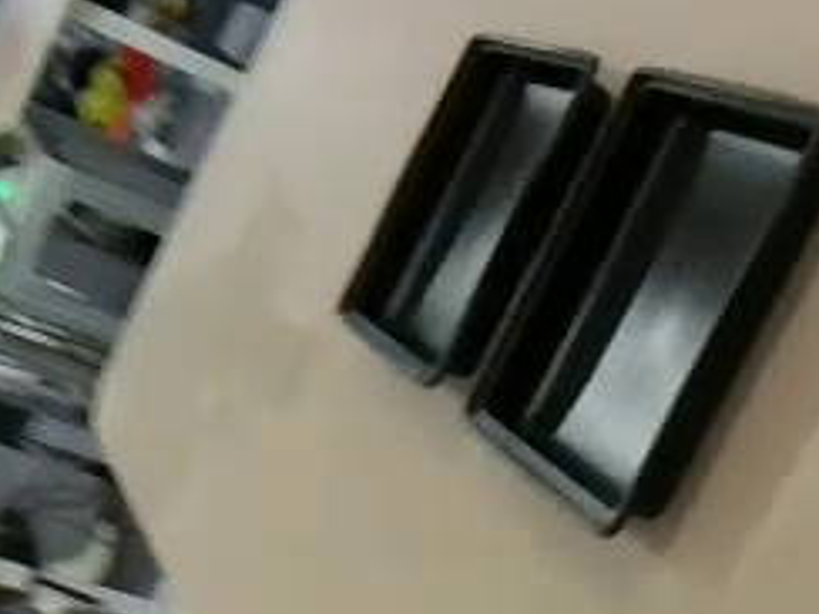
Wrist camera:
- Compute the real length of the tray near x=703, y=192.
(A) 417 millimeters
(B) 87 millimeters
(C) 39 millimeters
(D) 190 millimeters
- D
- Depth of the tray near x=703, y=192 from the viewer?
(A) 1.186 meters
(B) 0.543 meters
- B
